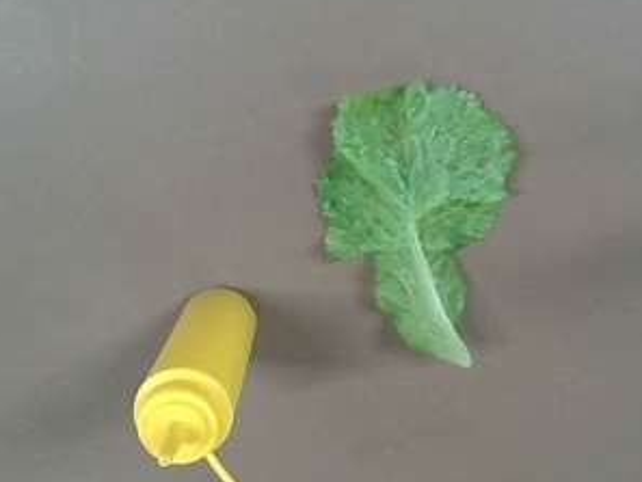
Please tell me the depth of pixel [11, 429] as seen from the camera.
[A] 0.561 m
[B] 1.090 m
A
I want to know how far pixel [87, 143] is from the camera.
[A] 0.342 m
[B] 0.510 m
B
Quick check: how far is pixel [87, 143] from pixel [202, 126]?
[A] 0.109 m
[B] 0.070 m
B
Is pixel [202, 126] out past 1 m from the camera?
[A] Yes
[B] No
B
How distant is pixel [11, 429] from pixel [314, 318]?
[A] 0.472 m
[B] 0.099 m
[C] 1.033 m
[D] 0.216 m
D
